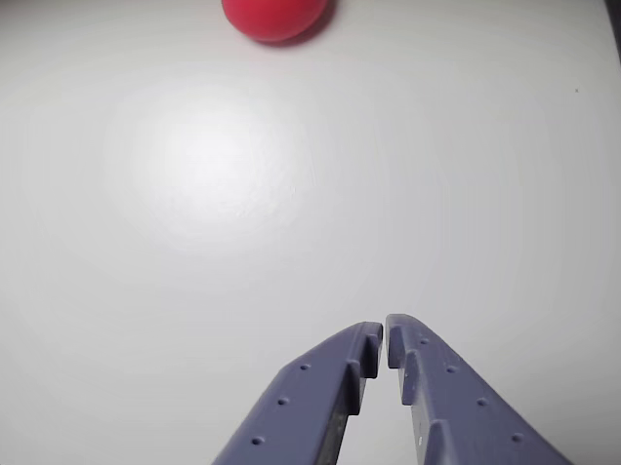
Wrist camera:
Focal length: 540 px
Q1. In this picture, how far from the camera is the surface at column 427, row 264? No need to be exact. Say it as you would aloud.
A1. Two hundred eighty-five millimetres

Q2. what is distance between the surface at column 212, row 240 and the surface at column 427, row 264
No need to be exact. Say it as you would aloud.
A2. One hundred eighteen millimetres

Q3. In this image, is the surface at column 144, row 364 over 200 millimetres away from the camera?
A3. Yes

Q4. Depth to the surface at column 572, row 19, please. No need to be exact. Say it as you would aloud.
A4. Two hundred ninety-seven millimetres

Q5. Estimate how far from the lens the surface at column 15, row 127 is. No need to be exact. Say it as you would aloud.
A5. Three hundred six millimetres

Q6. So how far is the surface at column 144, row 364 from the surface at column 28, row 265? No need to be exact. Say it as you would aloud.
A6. One hundred two millimetres

